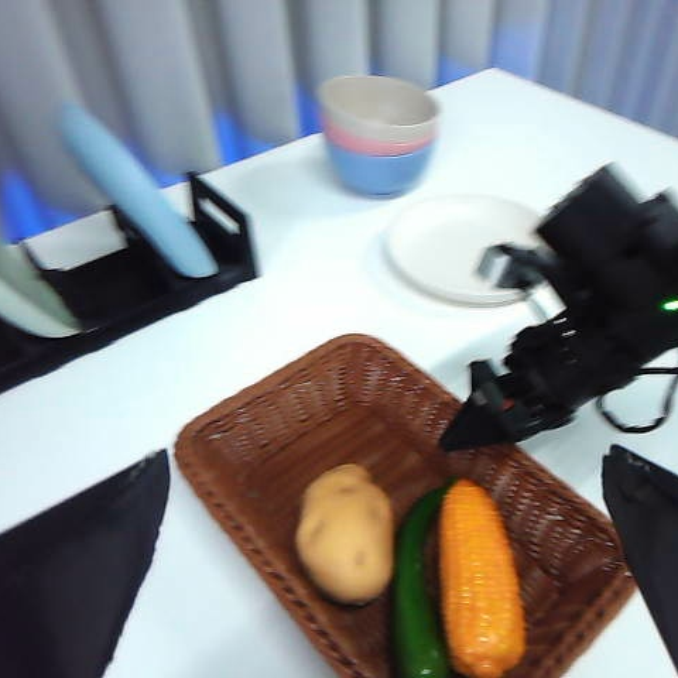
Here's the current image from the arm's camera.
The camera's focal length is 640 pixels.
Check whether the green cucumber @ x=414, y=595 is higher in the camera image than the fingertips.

No.

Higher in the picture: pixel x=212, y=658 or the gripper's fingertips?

The gripper's fingertips are higher in the picture.

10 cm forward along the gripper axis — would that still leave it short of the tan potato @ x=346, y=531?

yes

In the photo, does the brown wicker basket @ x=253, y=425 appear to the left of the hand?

yes

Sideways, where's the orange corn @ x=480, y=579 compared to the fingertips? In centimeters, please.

5.7 cm to the right, roughly.

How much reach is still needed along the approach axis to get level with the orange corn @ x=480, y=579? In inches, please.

8.2 in ahead.

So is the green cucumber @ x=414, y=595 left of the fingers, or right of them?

Right, judging by the image.

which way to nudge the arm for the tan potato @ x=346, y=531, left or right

I'd say left.

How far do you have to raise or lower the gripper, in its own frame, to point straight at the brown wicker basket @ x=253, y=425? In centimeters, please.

It's 17.0 cm down.

